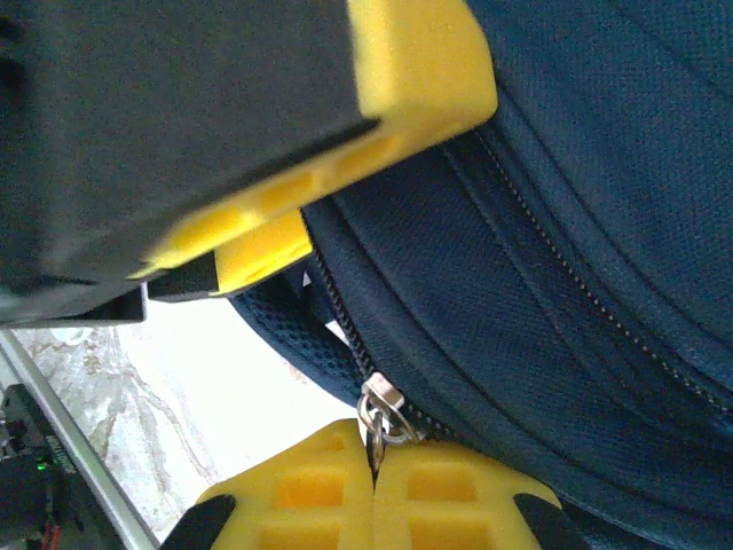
Input: Distance, the spot at (x=175, y=442) to the spot at (x=104, y=241)?
(1) 289mm (2) 139mm
Output: (1) 289mm
Input: What's the length of the vector from the spot at (x=42, y=424) to the spot at (x=261, y=89)?
(1) 445mm (2) 642mm
Output: (1) 445mm
Input: the depth at the spot at (x=42, y=424)?
(1) 153mm (2) 98mm (3) 374mm (4) 239mm
Output: (3) 374mm
Input: Tell me if the spot at (x=219, y=395) is nearer to the camera than 100mm.
(1) No (2) Yes
Output: (1) No
Input: Does the spot at (x=175, y=442) lie beyond 680mm of the camera?
(1) Yes (2) No
Output: (2) No
